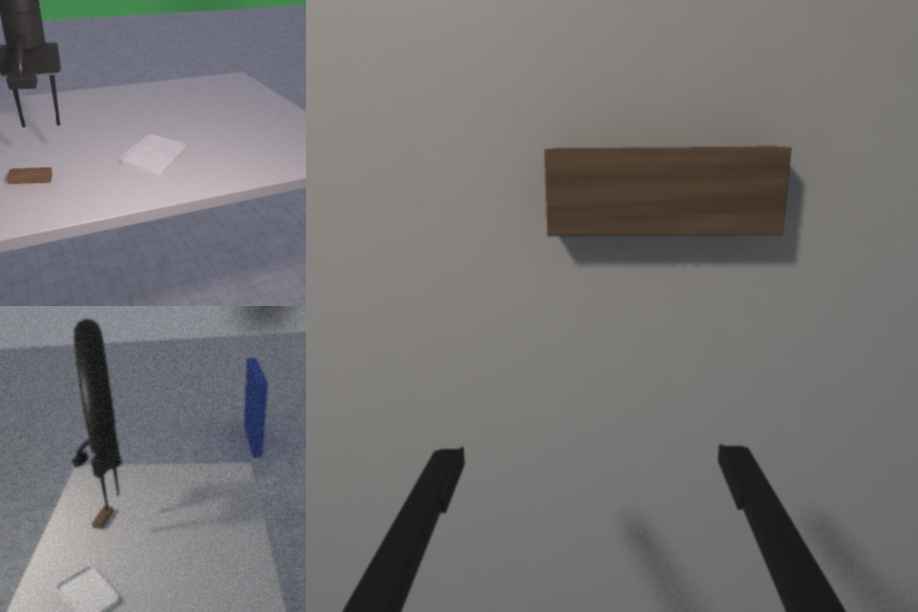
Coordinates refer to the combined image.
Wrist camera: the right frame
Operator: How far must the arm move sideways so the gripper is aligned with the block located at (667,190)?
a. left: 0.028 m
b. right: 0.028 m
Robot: b
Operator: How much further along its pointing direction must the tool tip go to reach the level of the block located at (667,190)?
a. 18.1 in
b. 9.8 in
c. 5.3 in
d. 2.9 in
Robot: d
